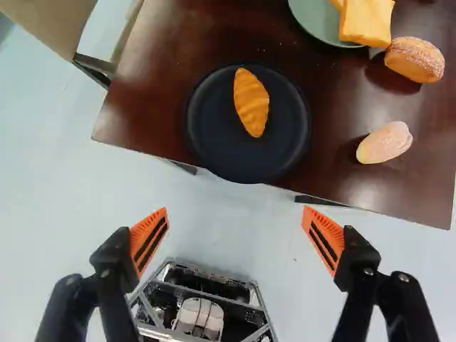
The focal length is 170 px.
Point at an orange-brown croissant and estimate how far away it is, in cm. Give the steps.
Location: (251, 103)
Edges: (251, 73), (251, 135)
Apparent size = 135 - 73 = 62 px
True size ≈ 11.6 cm
Distance from the camera = focal length × true size / apparent size = 170 × 11.6 / 62 = 31.8 cm
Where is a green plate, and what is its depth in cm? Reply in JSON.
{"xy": [310, 20], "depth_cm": 37.7}
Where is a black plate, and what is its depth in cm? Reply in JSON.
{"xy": [210, 146], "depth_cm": 33.6}
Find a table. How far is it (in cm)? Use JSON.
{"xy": [153, 93], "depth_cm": 34.9}
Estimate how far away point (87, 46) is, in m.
1.01
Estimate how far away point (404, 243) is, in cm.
105.8
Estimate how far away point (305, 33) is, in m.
0.38
